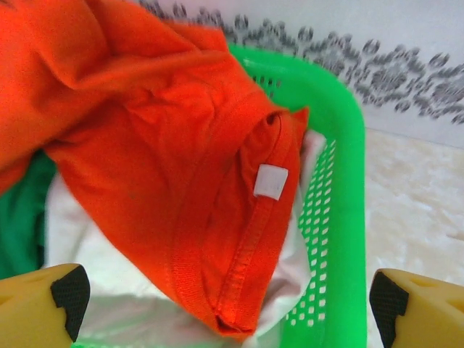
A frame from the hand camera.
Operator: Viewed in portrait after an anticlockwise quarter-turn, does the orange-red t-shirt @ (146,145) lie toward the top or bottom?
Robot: bottom
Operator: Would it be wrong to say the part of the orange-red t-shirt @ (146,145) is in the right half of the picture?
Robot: yes
